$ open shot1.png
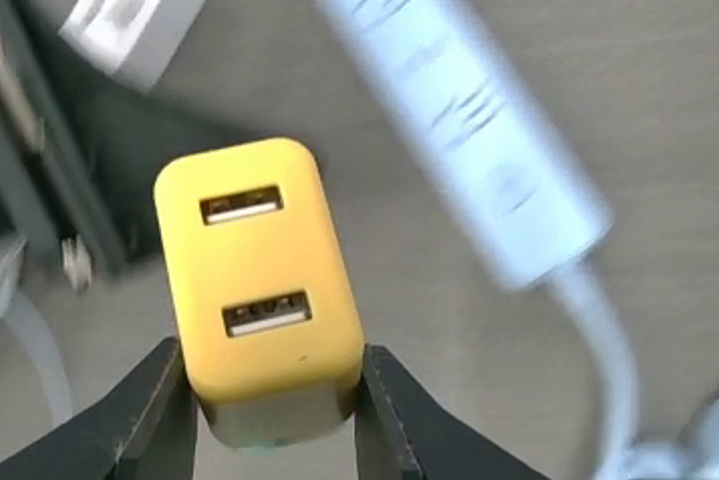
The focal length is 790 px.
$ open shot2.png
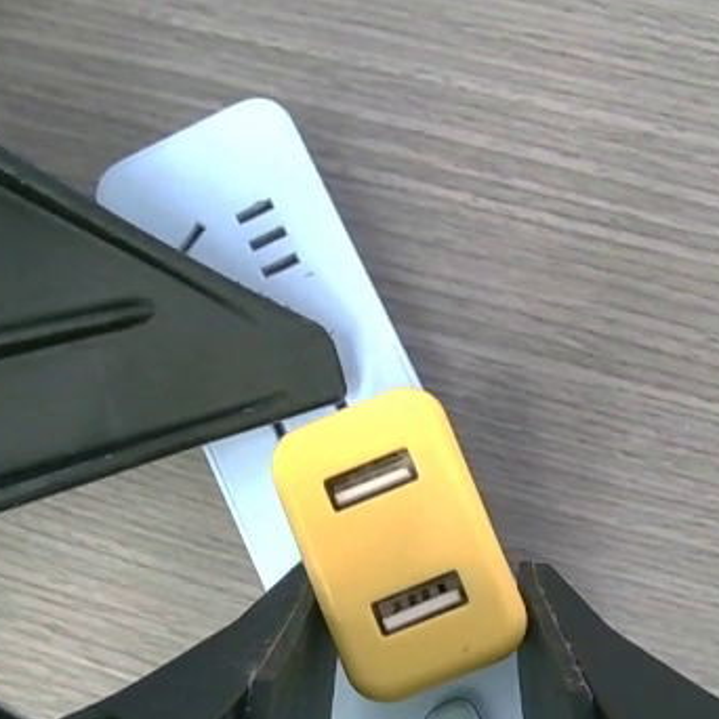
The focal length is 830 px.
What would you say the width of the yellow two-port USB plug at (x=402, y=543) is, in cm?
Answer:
approx. 2.8 cm
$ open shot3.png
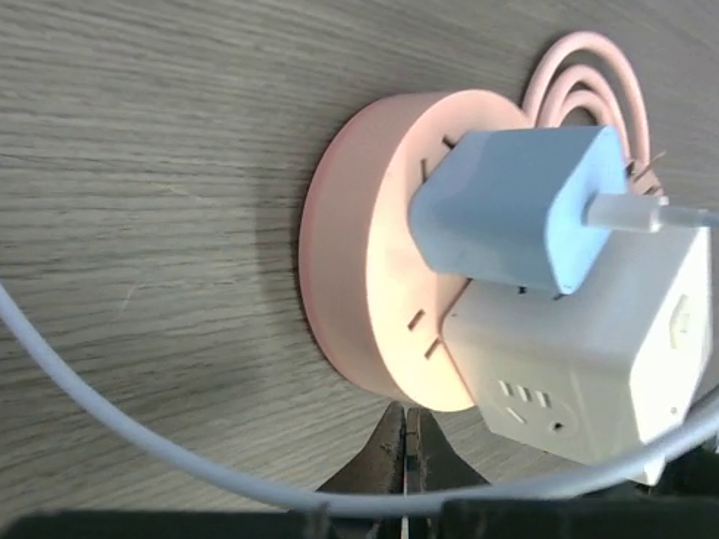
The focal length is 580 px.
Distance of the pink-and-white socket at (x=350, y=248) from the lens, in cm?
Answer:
approx. 14.9 cm
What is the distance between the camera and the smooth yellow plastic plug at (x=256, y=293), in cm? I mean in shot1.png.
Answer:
approx. 11.3 cm
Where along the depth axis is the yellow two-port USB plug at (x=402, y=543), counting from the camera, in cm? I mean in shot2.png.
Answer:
approx. 12.0 cm
